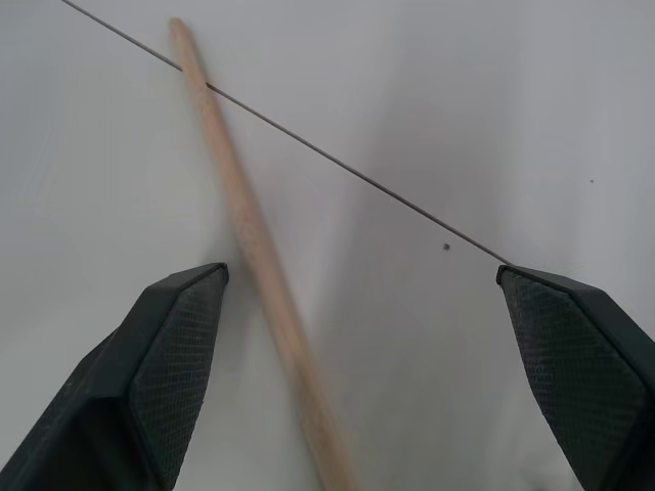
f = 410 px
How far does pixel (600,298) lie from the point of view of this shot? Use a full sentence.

The distance from the camera to pixel (600,298) is 3 inches.

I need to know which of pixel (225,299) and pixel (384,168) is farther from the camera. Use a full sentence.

Comparing pixel (384,168) and pixel (225,299), the more distant object is pixel (384,168).

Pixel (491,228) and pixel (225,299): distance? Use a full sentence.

The estimated distance from pixel (225,299) to pixel (491,228) is 3 inches.

